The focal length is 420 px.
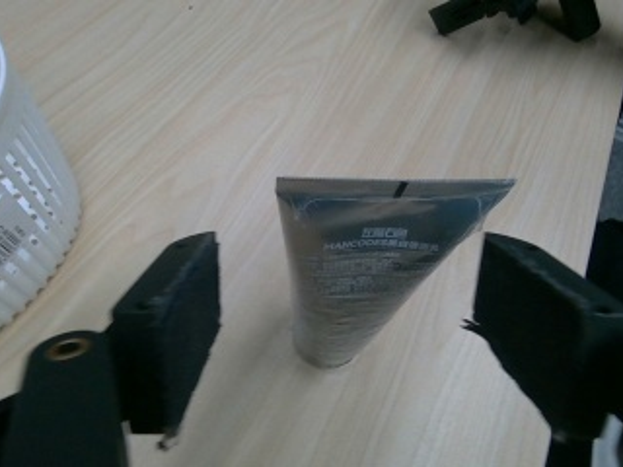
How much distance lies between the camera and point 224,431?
205 mm

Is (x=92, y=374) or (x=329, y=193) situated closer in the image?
(x=92, y=374)

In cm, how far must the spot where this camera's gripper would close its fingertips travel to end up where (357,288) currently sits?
2.5

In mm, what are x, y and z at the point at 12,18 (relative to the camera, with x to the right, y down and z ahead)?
(-232, -167, 326)

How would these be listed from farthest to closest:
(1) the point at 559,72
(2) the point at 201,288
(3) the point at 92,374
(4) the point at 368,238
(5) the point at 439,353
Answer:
(1) the point at 559,72 → (5) the point at 439,353 → (4) the point at 368,238 → (2) the point at 201,288 → (3) the point at 92,374

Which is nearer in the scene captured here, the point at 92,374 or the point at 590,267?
the point at 92,374

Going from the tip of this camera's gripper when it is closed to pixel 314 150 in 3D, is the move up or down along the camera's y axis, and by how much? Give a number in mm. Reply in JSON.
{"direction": "up", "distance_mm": 65}

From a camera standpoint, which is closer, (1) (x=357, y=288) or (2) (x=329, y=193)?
(2) (x=329, y=193)

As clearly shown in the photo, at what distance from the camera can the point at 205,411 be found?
0.684 feet

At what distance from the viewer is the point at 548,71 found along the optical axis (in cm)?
36.2

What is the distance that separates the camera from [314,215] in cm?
10.9

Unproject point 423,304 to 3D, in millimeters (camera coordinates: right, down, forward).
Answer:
(66, 42, 248)

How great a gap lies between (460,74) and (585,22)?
13.6cm

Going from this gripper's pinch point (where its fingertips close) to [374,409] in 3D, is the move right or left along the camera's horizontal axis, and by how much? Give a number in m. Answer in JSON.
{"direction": "right", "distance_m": 0.023}

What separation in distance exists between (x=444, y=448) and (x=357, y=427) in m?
0.046

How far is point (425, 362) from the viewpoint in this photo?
0.232m

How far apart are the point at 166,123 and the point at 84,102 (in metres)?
0.060

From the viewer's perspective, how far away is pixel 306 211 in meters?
0.108

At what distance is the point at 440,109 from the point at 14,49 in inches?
12.72

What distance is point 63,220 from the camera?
0.728 feet

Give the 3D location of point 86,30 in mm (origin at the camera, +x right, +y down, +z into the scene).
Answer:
(-176, -159, 328)

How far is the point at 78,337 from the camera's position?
2.72 inches

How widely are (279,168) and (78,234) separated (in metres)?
0.129

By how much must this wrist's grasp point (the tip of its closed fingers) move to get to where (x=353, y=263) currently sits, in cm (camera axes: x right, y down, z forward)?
(0.3, 0.1, 1.1)

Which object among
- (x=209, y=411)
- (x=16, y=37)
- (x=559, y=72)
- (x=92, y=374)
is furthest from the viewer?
(x=559, y=72)

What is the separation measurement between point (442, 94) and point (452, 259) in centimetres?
14.7

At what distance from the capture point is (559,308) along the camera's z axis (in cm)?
7.4
